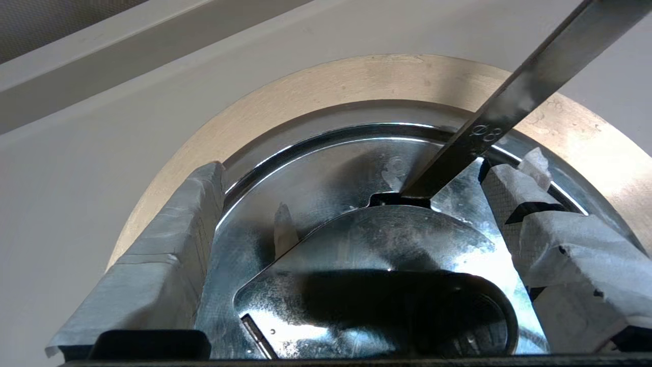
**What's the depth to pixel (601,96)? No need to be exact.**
Estimated at 16 cm.

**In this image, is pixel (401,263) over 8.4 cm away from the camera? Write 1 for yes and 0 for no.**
1

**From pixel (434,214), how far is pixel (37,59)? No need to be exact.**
I'd say 19 cm.

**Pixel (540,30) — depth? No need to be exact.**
Close to 16 cm.

